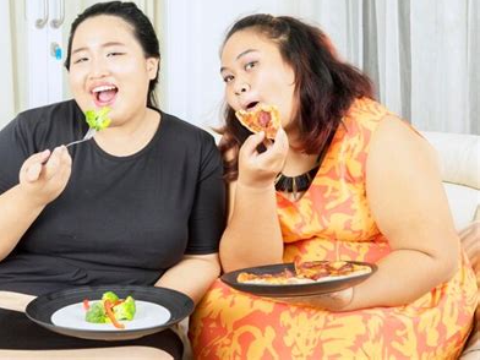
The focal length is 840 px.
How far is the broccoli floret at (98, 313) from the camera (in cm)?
152.5
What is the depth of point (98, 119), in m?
1.710
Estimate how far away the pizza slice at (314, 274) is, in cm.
156.3
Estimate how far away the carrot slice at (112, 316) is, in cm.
152.1
